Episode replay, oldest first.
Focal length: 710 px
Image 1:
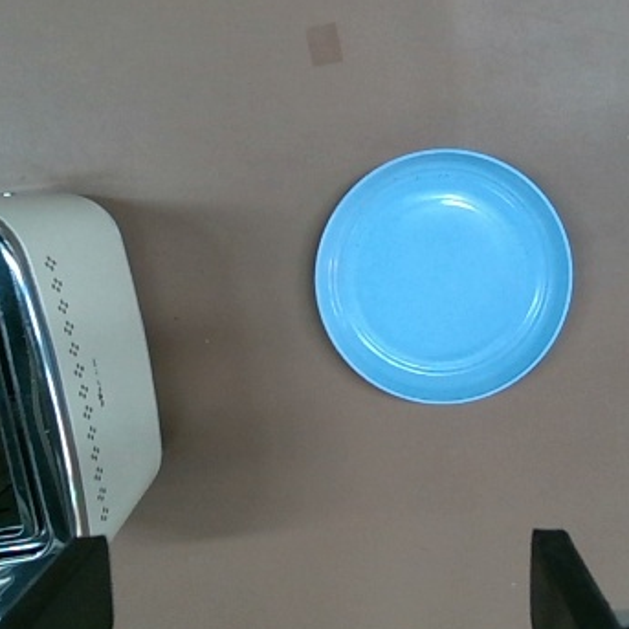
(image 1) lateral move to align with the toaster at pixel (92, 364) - left 16.5 cm
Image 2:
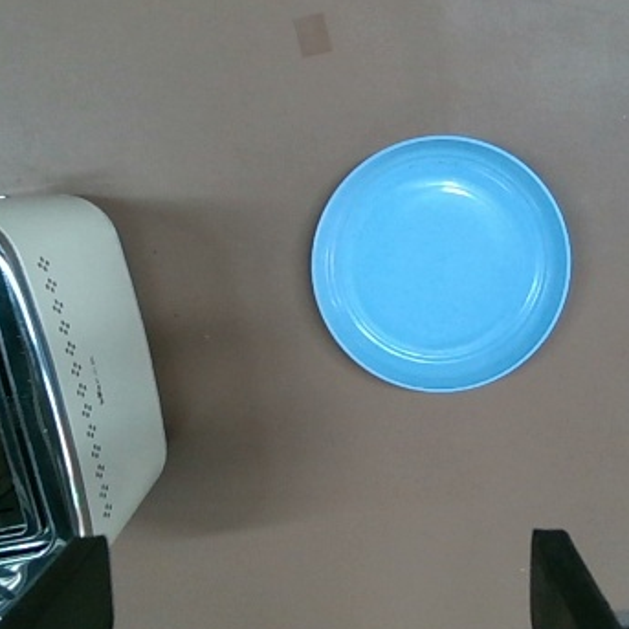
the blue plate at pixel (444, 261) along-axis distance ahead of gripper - 40.0 cm
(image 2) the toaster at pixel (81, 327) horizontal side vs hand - left
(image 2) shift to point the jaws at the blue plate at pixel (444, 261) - right 6.8 cm / up 4.1 cm
